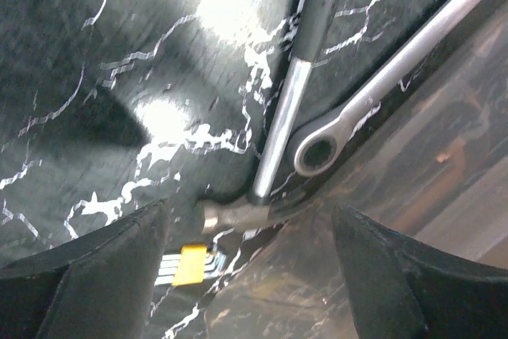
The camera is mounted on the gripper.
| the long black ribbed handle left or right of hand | Right. |
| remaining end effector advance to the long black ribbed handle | 2.4 in. |
